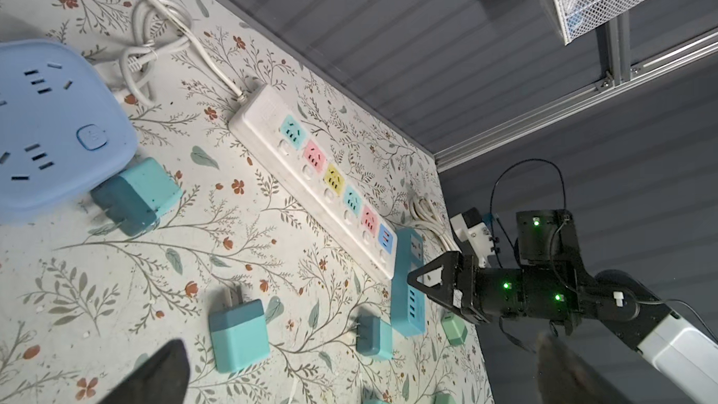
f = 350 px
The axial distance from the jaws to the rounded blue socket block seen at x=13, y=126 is 14 cm.
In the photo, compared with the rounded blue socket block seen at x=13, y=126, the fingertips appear lower.
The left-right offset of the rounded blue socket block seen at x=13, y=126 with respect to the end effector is 21 cm to the left.
